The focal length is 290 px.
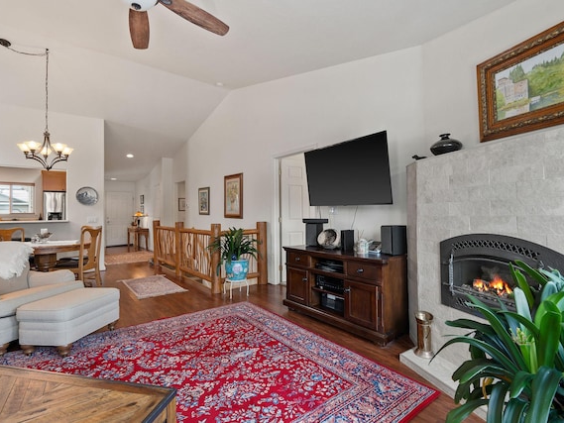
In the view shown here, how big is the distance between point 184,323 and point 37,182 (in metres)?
5.37

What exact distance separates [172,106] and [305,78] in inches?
125

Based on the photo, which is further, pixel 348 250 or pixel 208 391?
pixel 348 250

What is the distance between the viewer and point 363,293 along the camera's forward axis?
270cm

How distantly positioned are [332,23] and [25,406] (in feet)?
11.4

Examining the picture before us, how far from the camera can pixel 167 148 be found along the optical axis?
7.89 metres

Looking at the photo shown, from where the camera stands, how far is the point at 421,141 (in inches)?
117

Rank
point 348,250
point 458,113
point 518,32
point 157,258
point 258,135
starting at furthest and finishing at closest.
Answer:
point 157,258 → point 258,135 → point 348,250 → point 458,113 → point 518,32

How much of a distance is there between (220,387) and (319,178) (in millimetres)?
2430

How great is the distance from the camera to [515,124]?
2224mm

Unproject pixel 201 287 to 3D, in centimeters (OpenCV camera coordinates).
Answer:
(-131, 124, 465)

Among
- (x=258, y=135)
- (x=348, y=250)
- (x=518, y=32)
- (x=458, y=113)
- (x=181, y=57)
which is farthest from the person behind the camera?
(x=258, y=135)

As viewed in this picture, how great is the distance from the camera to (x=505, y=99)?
230cm

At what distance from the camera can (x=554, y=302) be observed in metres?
0.78

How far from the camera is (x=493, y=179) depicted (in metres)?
1.97

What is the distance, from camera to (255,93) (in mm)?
5182

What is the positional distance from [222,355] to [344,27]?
3.28 m

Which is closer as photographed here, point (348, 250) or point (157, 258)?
point (348, 250)

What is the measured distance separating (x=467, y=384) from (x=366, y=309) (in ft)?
6.06

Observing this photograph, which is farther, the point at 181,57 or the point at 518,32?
the point at 181,57

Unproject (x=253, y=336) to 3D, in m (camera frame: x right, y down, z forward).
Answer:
(-0.28, 1.19, 2.74)

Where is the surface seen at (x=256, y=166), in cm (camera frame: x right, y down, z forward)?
(-47, -80, 516)

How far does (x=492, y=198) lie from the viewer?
1979 mm
